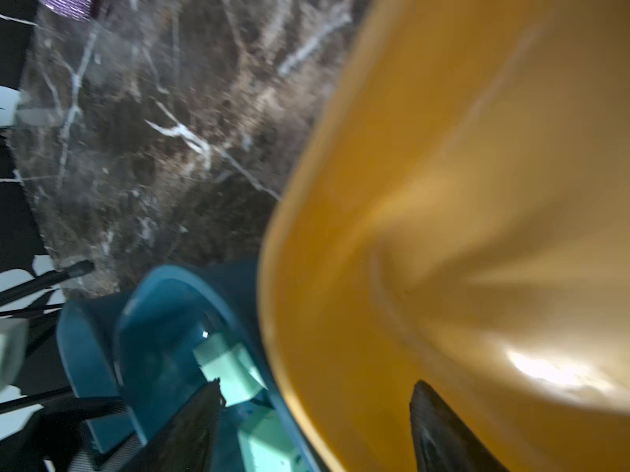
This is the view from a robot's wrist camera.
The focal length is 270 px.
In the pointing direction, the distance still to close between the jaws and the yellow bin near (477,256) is 3cm.
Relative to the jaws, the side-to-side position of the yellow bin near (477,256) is 7cm to the right.
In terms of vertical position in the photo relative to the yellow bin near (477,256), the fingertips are further down.
